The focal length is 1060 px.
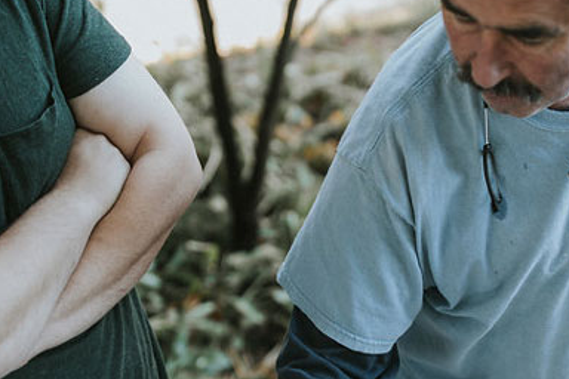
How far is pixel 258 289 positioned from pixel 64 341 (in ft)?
7.75

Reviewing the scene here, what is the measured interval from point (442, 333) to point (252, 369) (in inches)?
84.8

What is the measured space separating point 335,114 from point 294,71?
477 millimetres

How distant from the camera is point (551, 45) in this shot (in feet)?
4.27

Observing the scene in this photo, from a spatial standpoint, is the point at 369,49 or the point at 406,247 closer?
the point at 406,247

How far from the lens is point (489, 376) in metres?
1.67

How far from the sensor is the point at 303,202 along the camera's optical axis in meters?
4.19

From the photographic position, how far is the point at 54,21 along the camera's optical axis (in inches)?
65.2

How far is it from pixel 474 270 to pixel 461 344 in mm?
174

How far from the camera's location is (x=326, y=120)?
498cm

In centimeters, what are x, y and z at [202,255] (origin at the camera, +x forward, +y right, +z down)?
(405, -31, 25)

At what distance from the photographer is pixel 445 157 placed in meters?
1.44

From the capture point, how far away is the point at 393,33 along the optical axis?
19.6 feet

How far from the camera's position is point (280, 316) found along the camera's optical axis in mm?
3880

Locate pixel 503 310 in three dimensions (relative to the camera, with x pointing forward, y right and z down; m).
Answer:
(1.54, 0.32, 0.18)

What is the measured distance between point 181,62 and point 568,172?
3883 mm

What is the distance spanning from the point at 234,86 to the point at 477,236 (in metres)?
3.76

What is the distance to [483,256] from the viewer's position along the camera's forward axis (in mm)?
1492

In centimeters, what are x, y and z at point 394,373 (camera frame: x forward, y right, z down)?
(161, 17, 29)
